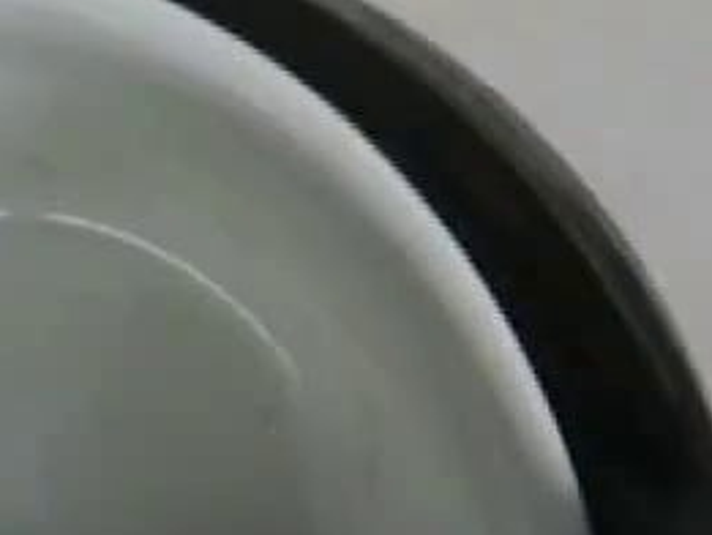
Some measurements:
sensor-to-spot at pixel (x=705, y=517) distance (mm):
102
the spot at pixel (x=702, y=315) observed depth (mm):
184
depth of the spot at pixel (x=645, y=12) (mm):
185
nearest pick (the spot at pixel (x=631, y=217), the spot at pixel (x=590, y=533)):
spot at pixel (x=590, y=533)
